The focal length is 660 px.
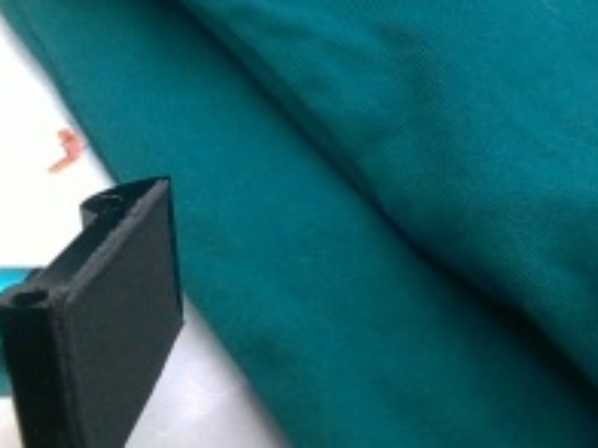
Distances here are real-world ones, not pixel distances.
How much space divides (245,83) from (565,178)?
0.209 feet

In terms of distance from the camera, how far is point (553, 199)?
9.6 centimetres

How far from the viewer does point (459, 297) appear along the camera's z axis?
11.5cm

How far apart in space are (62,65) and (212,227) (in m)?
0.063

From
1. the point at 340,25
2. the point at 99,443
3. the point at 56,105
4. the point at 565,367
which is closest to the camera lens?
the point at 99,443

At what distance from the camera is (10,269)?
0.081 m

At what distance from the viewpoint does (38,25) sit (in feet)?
0.503

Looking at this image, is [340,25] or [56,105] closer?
[340,25]

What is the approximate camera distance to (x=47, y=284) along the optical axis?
0.232ft

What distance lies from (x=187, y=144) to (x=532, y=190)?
6.1 centimetres

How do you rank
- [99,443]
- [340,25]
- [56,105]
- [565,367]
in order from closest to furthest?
1. [99,443]
2. [565,367]
3. [340,25]
4. [56,105]

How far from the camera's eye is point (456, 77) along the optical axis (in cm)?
11.7

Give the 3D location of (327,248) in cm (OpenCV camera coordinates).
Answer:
(0.5, 0.4, 12.1)

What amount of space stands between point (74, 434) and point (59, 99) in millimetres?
96

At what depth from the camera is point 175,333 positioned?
0.359 feet

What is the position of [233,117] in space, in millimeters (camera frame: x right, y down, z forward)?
(-12, -20, 126)

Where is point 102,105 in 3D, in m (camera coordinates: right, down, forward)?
(-0.041, -0.025, 0.142)

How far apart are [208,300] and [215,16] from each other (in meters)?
0.052

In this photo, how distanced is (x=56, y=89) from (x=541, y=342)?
0.373 feet

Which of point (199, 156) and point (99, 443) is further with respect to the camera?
point (199, 156)

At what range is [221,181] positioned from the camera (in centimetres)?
11.6

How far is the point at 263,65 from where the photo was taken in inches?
4.75

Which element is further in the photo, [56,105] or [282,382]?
[56,105]
